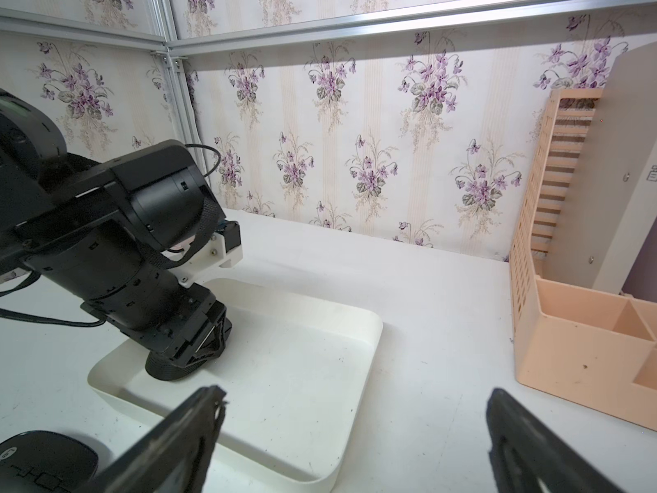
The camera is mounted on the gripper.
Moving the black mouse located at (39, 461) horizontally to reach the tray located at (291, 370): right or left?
Right.
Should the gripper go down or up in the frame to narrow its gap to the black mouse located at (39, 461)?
Down.
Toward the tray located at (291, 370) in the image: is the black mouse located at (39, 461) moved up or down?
Up.
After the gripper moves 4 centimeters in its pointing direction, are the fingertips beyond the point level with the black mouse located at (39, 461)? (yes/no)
No.
